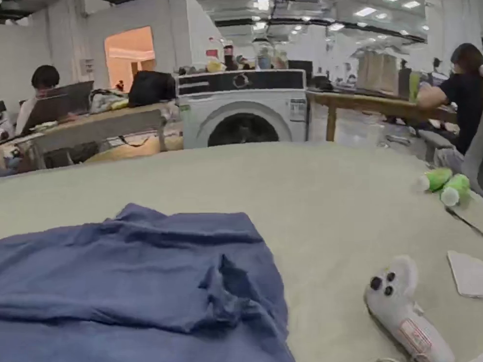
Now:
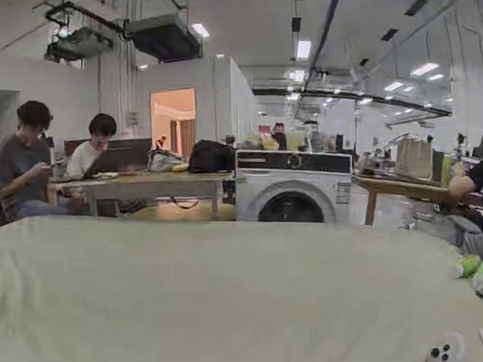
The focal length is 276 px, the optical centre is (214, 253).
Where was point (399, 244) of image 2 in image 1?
[358, 158]
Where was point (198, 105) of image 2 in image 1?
[156, 43]
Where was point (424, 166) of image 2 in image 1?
[387, 80]
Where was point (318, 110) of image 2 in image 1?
[286, 38]
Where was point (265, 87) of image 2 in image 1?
[227, 18]
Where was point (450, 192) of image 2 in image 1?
[418, 106]
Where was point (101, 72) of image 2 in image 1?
[49, 25]
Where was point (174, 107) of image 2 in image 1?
[130, 49]
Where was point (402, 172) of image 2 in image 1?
[364, 86]
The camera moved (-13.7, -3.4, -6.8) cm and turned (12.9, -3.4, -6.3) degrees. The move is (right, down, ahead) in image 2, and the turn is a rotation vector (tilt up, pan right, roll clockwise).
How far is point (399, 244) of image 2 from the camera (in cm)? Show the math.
Same point in image 1: (358, 158)
Lens distortion: too large to triangulate
Depth by eye ≈ 80.1 cm
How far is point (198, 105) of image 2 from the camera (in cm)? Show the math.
Same point in image 1: (156, 43)
Lens distortion: too large to triangulate
Depth by eye ≈ 574.6 cm
